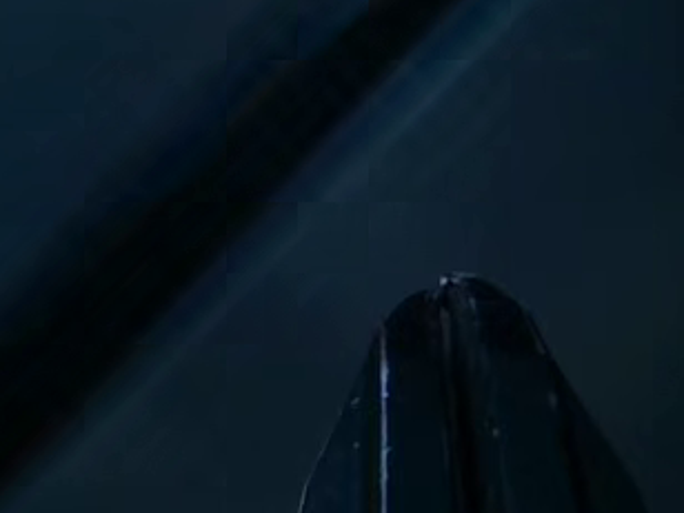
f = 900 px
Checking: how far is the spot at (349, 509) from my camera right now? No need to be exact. 0.08m
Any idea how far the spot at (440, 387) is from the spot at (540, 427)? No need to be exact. 0.01m
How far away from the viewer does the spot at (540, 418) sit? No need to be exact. 0.08m
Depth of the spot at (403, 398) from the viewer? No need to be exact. 0.09m
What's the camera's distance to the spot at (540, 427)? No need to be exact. 0.08m
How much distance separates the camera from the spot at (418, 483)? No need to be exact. 0.08m
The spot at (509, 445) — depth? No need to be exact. 0.08m
